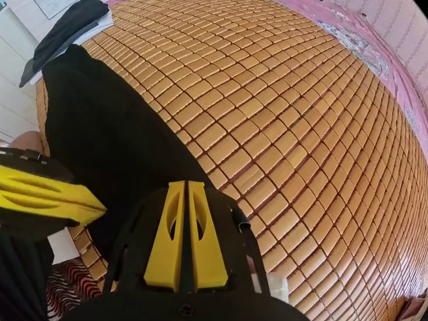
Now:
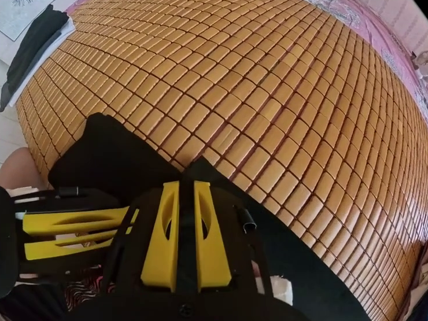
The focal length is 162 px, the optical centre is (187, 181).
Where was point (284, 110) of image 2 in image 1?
[299, 146]
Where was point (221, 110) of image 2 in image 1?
[237, 134]
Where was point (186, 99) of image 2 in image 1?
[206, 117]
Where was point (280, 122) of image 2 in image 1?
[292, 158]
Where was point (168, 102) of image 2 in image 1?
[187, 116]
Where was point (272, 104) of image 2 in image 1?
[288, 138]
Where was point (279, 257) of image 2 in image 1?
hidden
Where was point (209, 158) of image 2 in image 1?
[216, 179]
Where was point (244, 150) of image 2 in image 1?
[253, 179]
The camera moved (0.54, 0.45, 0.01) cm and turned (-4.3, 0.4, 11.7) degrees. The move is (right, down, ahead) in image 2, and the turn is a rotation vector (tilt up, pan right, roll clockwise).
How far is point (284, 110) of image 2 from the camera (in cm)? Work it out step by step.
Same point in image 1: (299, 146)
Lens distortion: too large to triangulate
Depth by eye ≈ 18.0 cm
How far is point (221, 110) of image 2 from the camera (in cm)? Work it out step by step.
Same point in image 1: (237, 134)
Lens distortion: too large to triangulate
Depth by eye ≈ 18.8 cm
